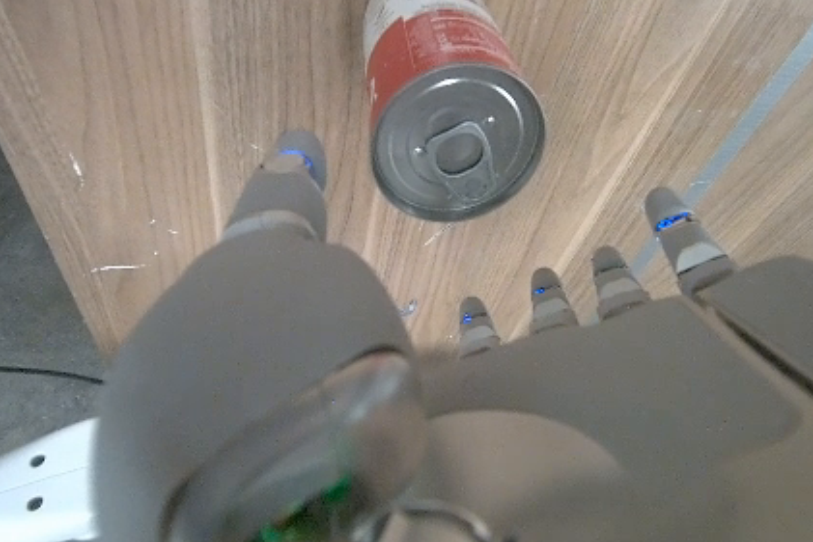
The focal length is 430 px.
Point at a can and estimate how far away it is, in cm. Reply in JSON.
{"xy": [456, 116], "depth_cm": 15.5}
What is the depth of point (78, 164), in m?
0.257
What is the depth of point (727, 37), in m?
0.259
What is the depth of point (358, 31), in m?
0.226
